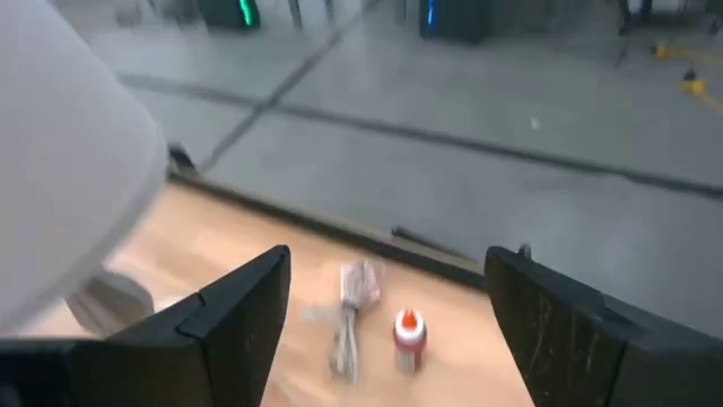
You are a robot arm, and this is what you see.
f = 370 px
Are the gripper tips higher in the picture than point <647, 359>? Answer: yes
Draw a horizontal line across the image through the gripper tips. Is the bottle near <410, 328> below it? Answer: yes
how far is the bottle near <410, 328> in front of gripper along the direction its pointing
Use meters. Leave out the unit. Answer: 0.195
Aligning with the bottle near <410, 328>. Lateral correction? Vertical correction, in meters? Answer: right: 0.037, down: 0.182
